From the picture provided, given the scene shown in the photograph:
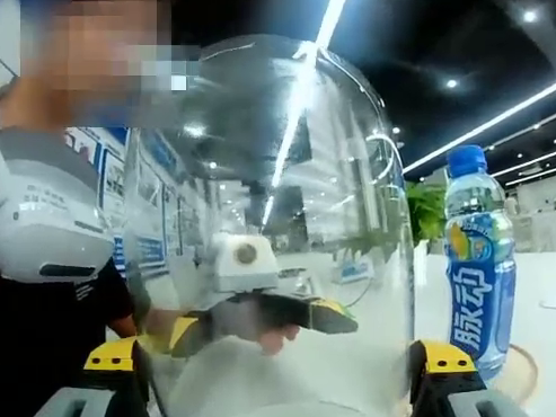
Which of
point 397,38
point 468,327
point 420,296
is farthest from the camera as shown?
point 397,38

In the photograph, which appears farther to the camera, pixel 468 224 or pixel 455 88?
pixel 455 88

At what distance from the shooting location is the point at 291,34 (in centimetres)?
187.8

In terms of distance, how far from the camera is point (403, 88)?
8.448 ft

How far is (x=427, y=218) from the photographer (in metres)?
0.501

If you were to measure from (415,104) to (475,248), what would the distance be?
11.826ft

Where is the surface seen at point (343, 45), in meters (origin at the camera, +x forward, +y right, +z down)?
(2.066, 0.686, -1.769)

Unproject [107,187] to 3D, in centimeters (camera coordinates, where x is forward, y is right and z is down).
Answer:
(174.6, -152.3, -21.9)

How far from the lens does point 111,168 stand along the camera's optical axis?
5.932ft

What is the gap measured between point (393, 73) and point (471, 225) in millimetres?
3070

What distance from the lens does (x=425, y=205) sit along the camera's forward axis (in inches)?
20.03

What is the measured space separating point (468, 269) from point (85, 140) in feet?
7.102

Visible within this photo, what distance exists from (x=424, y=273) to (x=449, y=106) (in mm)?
3426

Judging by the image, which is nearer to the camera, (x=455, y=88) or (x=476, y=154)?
(x=476, y=154)

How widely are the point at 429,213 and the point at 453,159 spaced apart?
16.10 inches

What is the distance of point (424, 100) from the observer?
2699 mm

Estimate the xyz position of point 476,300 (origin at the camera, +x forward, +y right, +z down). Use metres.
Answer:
(0.127, 0.154, 0.067)

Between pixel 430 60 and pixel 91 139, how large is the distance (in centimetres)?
353.8

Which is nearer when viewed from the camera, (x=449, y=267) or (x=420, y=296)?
(x=449, y=267)

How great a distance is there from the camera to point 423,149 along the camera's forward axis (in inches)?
151.79

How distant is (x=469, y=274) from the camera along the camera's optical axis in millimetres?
135

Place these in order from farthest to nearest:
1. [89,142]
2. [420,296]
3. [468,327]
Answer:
[89,142], [420,296], [468,327]

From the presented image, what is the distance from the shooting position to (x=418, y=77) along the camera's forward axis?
2.305 metres
